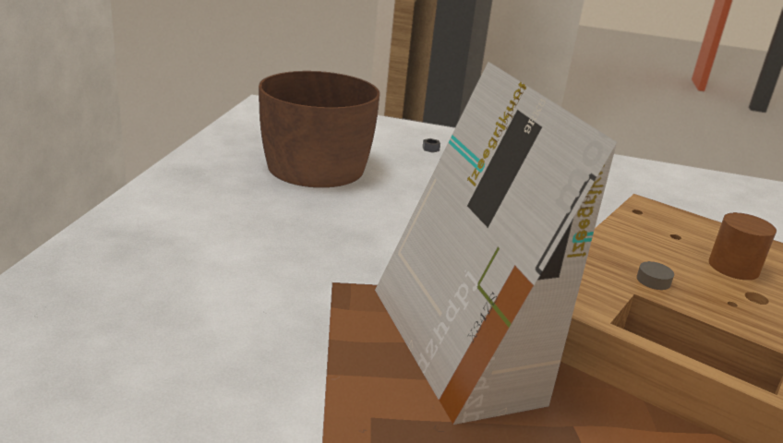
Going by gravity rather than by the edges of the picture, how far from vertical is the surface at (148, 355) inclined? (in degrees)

90°.

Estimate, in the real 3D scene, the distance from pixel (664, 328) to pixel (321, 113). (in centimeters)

23.9 centimeters.

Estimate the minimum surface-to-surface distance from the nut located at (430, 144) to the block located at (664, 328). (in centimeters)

16.0 centimeters.

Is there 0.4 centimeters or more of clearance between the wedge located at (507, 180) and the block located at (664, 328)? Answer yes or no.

Yes.

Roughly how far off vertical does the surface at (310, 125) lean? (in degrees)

2°.

